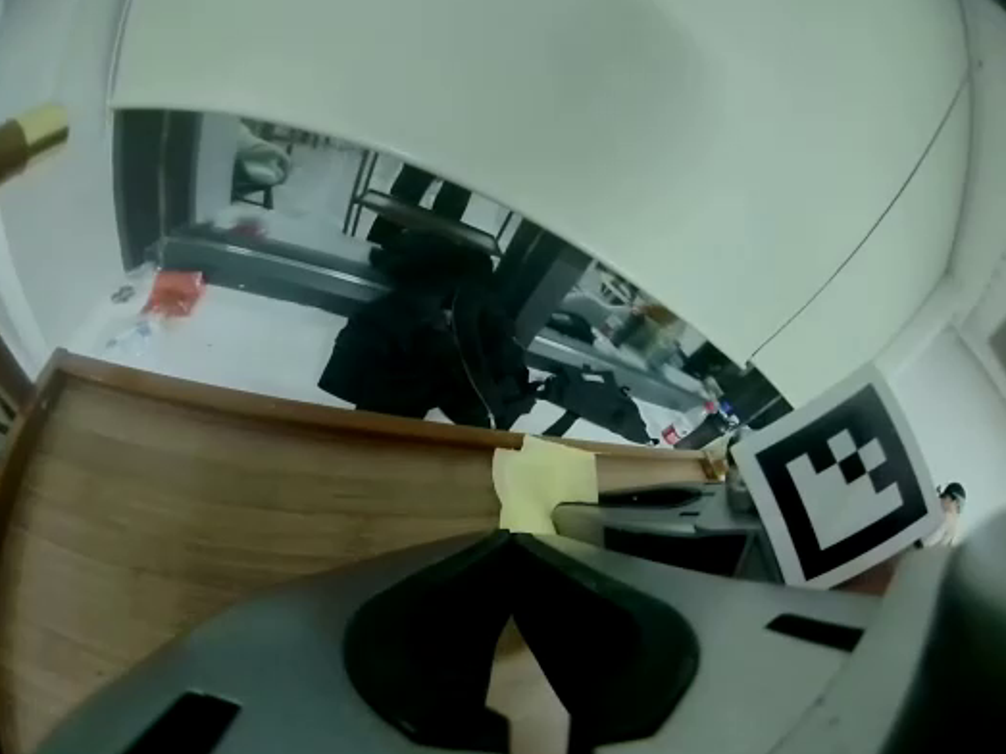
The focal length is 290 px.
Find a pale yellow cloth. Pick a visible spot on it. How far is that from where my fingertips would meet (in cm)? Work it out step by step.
Where the fingertips would meet: pixel (523, 527), depth: about 11.0 cm
Pale yellow cloth: pixel (543, 476), depth: about 19.5 cm
Ahead = object depth - fingertip depth = 19.5 - 11.0 = 8.5 cm
Right of the fingertips: about 1.9 cm
Down from the fingertips: about 0.3 cm
Straight-line distance = sqrt(ahead^2 + right^2 + down^2) = sqrt(8.5^2 + 1.9^2 + 0.3^2) = 8.7 cm
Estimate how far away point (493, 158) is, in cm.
34.6
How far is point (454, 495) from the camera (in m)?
0.174
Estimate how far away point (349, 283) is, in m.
0.587
